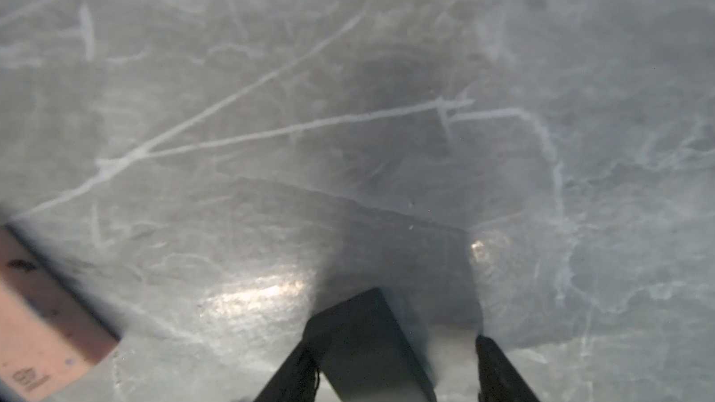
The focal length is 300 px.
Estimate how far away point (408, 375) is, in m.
0.09
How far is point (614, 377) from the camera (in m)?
0.11
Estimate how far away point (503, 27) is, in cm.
7.5
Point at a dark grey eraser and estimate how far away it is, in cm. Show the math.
Position in the image: (358, 345)
Opposite edges: (334, 389), (410, 348)
Size in pixels = √((410 − 334)² + (389 − 348)²) = 86 px
Physical size ≈ 2.6 cm
Depth = focal length × physical size ÷ size in pixels = 300 × 2.6 ÷ 86 = 9.1 cm
